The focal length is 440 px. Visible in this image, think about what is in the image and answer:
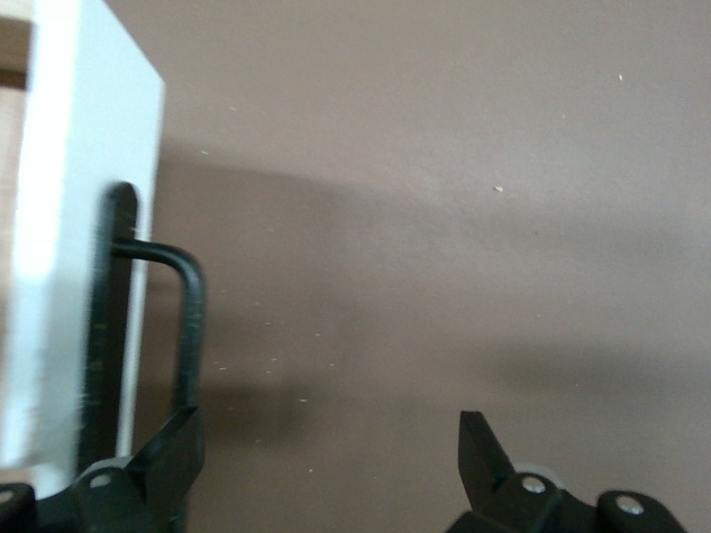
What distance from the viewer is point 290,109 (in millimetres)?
318

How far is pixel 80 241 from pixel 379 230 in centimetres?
21.9

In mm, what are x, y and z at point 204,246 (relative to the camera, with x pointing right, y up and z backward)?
(-107, 14, -311)

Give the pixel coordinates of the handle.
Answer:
[193, 323]

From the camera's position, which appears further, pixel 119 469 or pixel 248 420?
pixel 248 420

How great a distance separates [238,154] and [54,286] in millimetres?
211

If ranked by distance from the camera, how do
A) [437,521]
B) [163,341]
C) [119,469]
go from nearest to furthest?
[119,469] < [163,341] < [437,521]

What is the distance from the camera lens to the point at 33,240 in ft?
0.387

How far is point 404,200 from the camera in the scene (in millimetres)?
327

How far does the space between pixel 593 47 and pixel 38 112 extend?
0.379m

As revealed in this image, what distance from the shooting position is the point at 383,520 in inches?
12.78

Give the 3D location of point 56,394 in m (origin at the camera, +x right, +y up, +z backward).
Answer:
(-0.086, -0.037, -0.124)

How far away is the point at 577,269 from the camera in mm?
342

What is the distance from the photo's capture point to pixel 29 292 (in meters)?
0.117

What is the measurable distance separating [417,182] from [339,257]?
81 millimetres

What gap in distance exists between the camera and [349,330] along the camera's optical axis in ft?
1.057

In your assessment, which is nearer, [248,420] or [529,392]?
[248,420]

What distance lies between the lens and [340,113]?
1.055 ft
